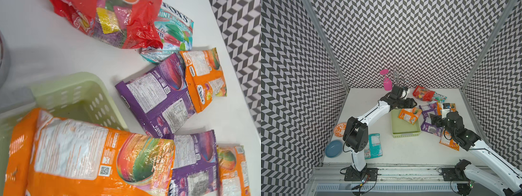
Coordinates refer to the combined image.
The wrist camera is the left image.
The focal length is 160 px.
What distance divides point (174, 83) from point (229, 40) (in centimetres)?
36.4

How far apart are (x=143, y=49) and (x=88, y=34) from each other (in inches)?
4.46

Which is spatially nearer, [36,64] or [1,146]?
[1,146]

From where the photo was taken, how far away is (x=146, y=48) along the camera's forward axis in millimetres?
356

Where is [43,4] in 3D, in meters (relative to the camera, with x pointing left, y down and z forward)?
(0.130, -0.136, 0.303)

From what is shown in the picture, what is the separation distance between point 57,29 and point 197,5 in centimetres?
43.8

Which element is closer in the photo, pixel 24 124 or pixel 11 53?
pixel 24 124

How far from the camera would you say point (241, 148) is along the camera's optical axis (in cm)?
39.6

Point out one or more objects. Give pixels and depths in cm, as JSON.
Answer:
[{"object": "orange candy bag", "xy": [85, 168], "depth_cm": 19.1}]

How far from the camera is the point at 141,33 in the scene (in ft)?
1.03

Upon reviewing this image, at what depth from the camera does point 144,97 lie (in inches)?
12.47

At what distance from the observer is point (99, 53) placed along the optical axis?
12.61 inches

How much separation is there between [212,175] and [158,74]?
250mm

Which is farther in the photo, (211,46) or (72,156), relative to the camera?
(211,46)

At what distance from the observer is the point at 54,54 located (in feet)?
0.94

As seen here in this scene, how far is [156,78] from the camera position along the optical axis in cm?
34.1

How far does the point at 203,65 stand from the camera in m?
0.40

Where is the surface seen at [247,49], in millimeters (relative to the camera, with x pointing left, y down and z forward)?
(-404, -162, 493)
